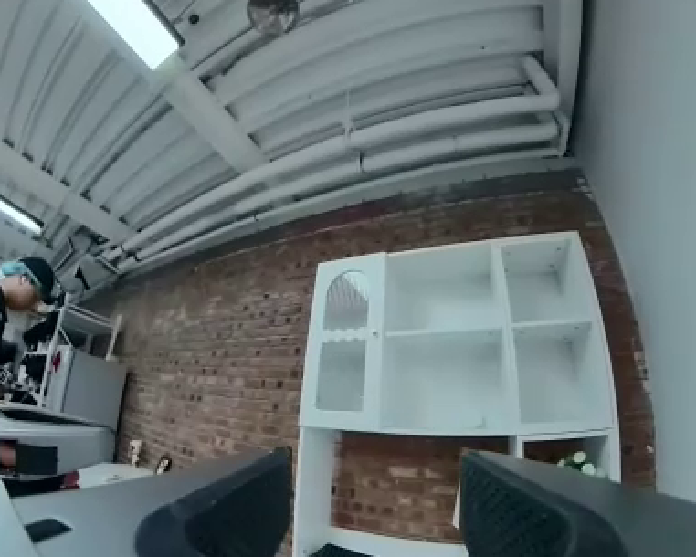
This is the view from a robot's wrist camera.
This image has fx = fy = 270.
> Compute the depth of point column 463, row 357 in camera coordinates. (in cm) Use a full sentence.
The camera sees point column 463, row 357 at a depth of 98.5 centimeters.
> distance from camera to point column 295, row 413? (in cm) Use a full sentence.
The camera is separated from point column 295, row 413 by 124.5 centimeters.
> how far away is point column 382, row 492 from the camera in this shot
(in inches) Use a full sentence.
The range from the camera to point column 382, row 492 is 35.8 inches.
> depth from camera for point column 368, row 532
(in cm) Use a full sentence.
Point column 368, row 532 lies at roughly 84.4 centimeters from the camera.
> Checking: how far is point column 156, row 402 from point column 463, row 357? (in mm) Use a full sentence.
The actual distance between point column 156, row 402 and point column 463, row 357 is close to 2144 millimeters.
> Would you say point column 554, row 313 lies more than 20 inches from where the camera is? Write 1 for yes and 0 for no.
1
